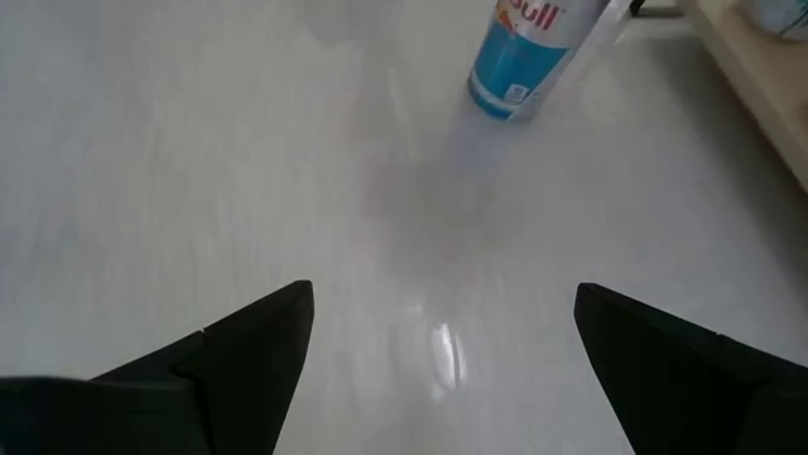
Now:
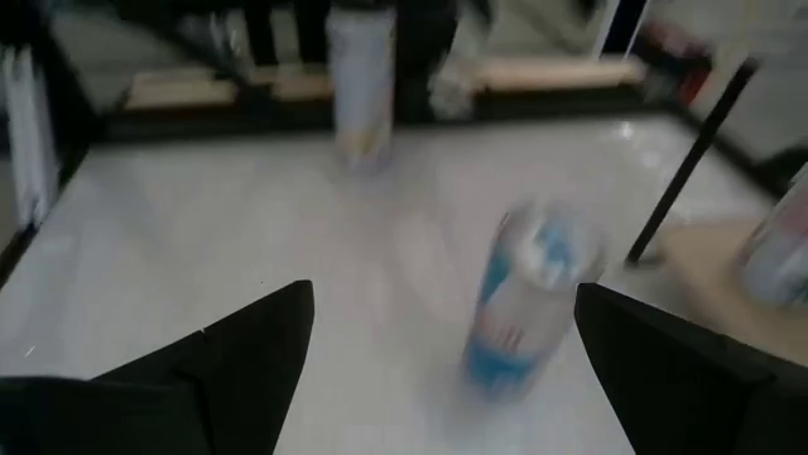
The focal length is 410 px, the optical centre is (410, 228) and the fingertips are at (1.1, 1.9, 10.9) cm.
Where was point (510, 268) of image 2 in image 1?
out of view
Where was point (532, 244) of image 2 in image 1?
out of view
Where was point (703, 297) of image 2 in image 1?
[714, 33]
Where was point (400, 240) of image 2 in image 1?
out of view
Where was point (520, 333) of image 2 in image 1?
[556, 9]
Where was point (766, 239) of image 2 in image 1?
out of view
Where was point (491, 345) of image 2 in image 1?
[521, 22]
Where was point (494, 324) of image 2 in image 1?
[528, 1]
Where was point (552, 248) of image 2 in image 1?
out of view
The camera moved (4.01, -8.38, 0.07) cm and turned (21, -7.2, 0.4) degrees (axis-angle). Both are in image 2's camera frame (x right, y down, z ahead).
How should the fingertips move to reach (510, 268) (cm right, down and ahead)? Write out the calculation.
Same point in image 1: out of view, so can't triangulate
Depth by eye ~ 19.4 cm
Right of the camera = (x - centre x) * depth / focal length = (510 - 410) * 19.4 / 410 = 4.7 cm
Down from the camera = (y - centre y) * depth / focal length = (268 - 228) * 19.4 / 410 = 1.9 cm
Offset = (right, down, depth) - fingertips = (4.7, 1.9, 19.4) - (1.1, 1.9, 10.9) = (3.6, 0.0, 8.5) cm
Between the fingers? no
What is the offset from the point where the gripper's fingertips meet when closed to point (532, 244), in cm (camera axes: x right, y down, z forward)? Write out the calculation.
Same point in image 1: out of view, so can't triangulate
Depth by eye ~ 19.3 cm
Right of the camera = (x - centre x) * depth / focal length = (532 - 410) * 19.3 / 410 = 5.7 cm
Down from the camera = (y - centre y) * depth / focal length = (244 - 228) * 19.3 / 410 = 0.8 cm
Offset = (right, down, depth) - fingertips = (5.7, 0.8, 19.3) - (1.1, 1.9, 10.9) = (4.6, -1.1, 8.4) cm
Between the fingers? no
